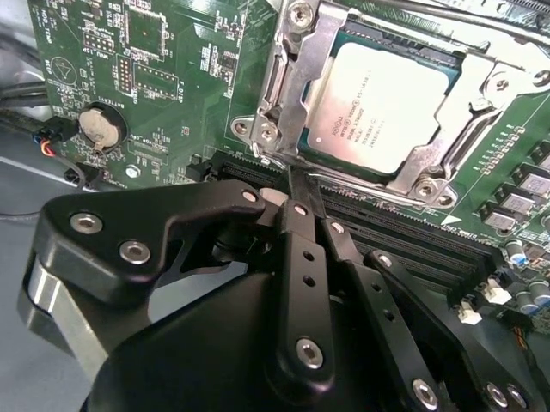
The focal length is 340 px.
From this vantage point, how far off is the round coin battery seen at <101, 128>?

161 millimeters

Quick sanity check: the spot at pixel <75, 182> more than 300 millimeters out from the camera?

no

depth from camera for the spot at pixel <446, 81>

114 millimeters

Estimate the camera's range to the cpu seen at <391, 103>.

122 millimeters

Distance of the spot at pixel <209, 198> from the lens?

99 millimeters

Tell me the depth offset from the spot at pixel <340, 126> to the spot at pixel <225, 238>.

-25 millimeters

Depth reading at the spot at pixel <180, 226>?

87 millimeters

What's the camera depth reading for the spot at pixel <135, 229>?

75 millimeters

